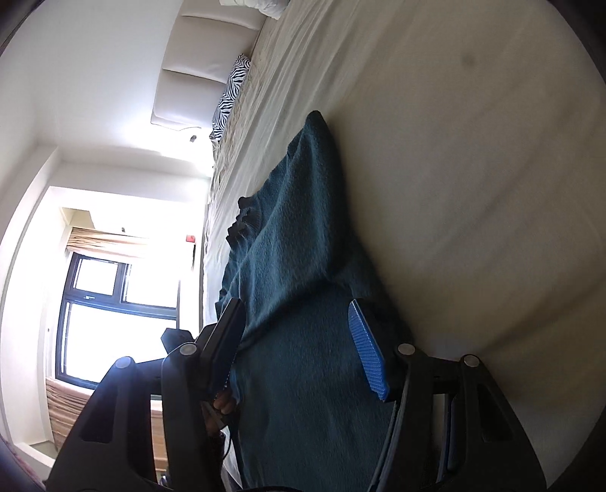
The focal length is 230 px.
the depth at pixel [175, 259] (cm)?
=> 258.1cm
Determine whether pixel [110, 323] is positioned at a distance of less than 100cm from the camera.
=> No
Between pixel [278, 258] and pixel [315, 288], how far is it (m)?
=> 0.074m
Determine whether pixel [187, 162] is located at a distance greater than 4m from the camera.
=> No
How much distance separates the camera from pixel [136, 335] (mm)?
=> 2133mm
